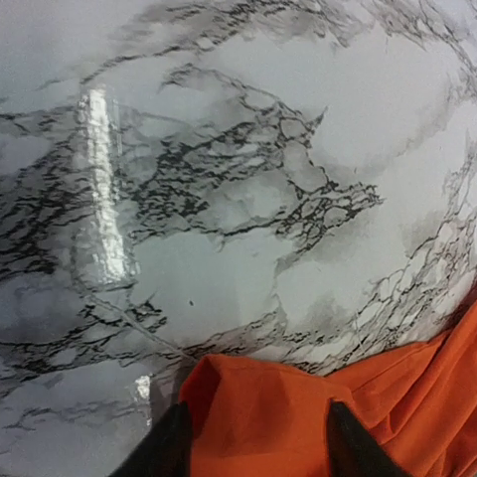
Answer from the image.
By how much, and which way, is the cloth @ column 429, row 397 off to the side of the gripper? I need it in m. right by 0.121
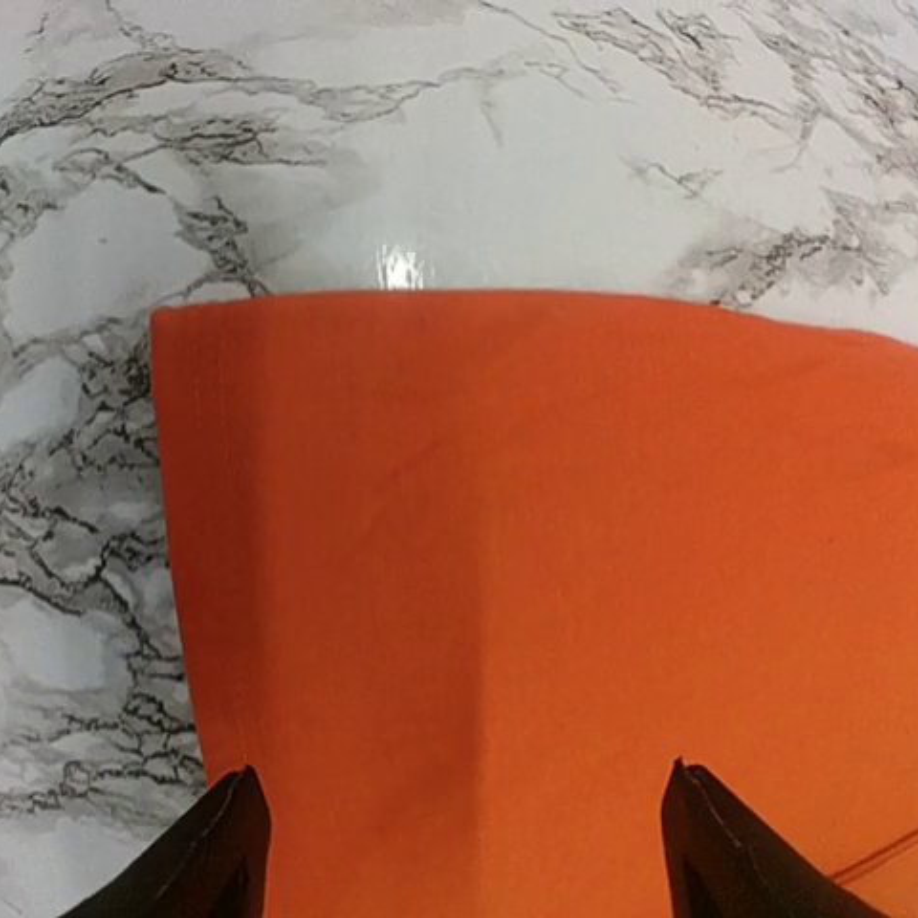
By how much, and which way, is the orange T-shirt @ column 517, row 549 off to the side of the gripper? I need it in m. right by 0.014
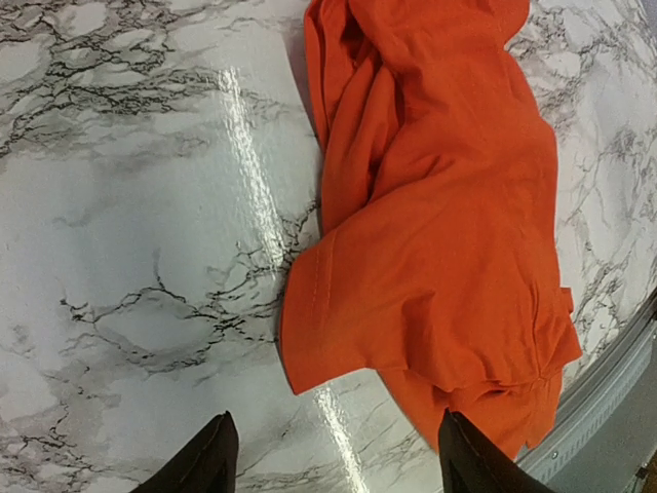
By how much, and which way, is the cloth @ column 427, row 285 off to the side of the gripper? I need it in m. right by 0.043
